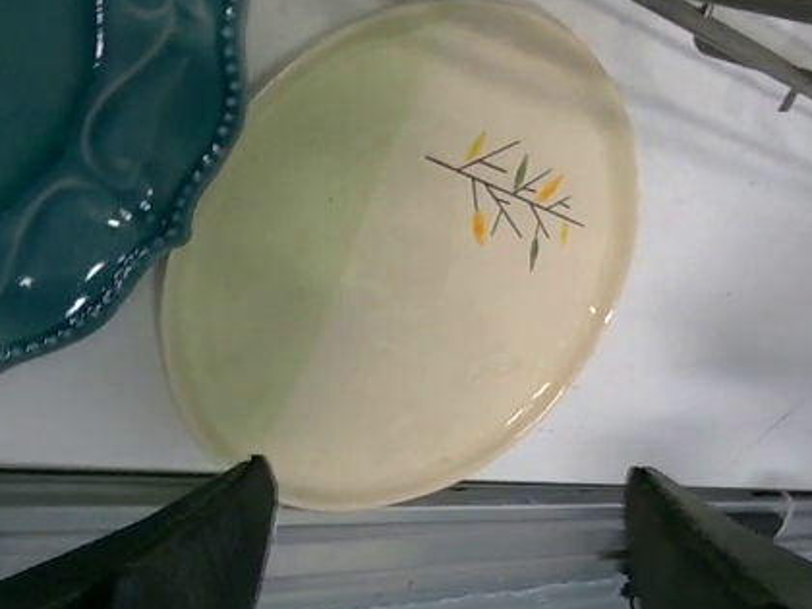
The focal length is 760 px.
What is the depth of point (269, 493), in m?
0.151
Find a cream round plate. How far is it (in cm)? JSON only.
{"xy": [391, 287], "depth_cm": 29.7}
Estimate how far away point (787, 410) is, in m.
0.581
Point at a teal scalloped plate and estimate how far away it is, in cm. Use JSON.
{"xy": [51, 72], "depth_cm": 18.9}
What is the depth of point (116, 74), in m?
0.194
